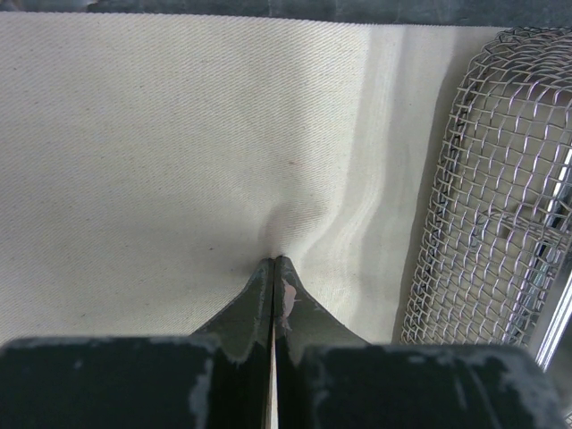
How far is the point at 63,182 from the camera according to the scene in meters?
0.10

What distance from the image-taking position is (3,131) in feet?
0.30

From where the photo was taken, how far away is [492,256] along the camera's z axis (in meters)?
0.15

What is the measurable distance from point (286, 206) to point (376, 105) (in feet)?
0.16

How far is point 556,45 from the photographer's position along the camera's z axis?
0.433 feet

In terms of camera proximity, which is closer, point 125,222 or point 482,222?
point 125,222

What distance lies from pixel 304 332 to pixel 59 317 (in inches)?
3.30

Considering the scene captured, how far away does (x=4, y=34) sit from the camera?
0.08 metres

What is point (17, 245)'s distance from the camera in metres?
0.10

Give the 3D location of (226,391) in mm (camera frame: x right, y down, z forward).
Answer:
(-6, 19, 41)

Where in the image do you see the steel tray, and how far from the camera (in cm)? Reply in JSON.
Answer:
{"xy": [509, 179], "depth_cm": 13.6}

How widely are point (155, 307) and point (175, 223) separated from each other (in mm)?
32

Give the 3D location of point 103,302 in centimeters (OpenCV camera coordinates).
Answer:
(-5.8, 2.8, 12.1)

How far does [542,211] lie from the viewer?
128 mm

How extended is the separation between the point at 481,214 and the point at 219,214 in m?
0.10

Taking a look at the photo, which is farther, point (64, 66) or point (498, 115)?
point (498, 115)

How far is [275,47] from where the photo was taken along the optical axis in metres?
0.11

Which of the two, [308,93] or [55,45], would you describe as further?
[308,93]
